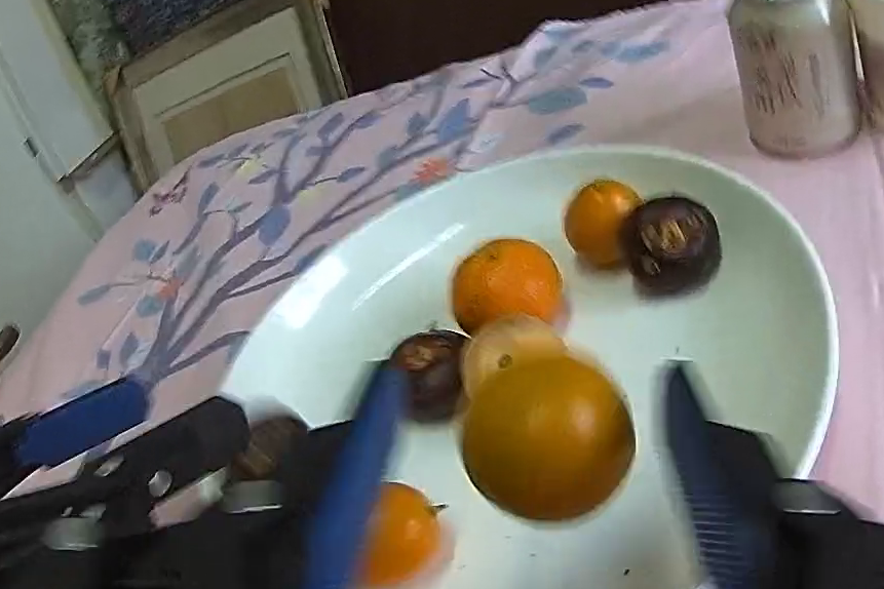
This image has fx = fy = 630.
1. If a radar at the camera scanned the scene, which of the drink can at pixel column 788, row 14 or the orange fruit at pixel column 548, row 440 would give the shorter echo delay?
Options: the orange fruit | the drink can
the orange fruit
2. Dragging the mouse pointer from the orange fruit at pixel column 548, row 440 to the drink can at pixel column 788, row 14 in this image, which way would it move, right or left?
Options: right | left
right
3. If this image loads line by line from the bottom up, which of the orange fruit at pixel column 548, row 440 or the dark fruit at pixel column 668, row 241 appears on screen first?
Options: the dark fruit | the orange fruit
the orange fruit
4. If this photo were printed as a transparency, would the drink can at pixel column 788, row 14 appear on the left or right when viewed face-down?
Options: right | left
left
